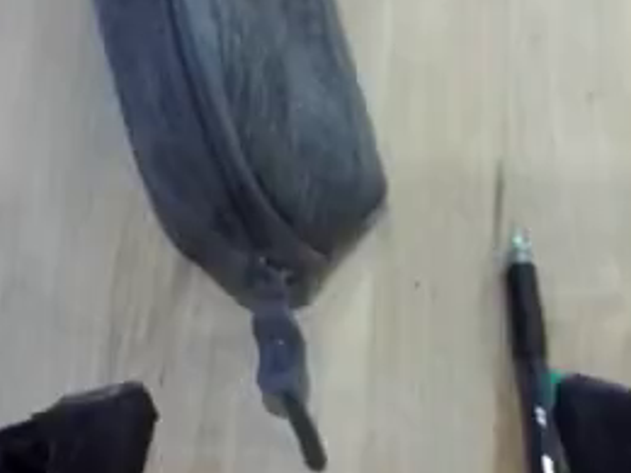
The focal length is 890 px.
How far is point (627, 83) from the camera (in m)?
0.345
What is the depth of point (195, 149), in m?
0.256
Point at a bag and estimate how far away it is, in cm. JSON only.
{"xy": [226, 47], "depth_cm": 24.7}
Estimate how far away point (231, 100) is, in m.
0.246
